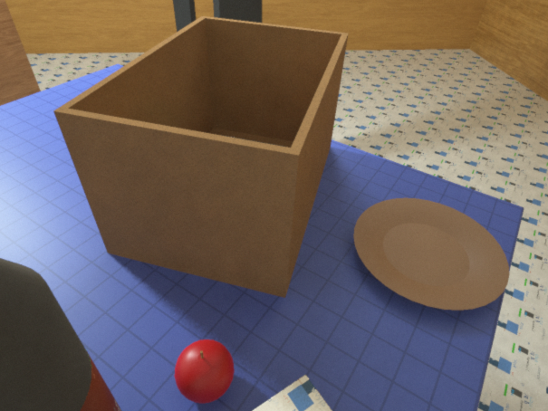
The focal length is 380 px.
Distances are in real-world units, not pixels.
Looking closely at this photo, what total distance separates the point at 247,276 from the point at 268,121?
1.242ft

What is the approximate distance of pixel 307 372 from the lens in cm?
41.4

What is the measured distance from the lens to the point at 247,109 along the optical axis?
749mm

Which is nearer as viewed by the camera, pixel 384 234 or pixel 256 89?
pixel 384 234

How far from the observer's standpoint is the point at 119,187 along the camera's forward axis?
1.428 feet

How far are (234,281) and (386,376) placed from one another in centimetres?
21.2

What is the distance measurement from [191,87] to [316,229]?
0.333 m

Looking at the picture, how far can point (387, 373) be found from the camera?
0.416 meters

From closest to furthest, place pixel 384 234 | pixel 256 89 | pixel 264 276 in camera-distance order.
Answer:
pixel 264 276 → pixel 384 234 → pixel 256 89

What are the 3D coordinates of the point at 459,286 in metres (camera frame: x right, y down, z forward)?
(0.247, 0.108, 0.501)

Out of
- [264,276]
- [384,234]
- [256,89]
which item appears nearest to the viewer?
[264,276]

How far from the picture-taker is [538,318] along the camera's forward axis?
1.563 meters

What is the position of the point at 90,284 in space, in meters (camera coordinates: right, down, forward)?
(-0.240, 0.104, 0.490)

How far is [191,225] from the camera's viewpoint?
444mm

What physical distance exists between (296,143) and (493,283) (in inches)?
13.52

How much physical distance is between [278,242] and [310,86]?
37.3cm

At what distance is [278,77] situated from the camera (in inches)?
27.11

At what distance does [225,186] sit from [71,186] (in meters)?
0.388

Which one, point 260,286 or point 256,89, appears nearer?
point 260,286

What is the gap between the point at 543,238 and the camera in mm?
1918

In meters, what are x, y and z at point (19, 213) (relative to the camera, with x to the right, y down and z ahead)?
(-0.398, 0.012, 0.586)

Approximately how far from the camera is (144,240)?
0.488 m
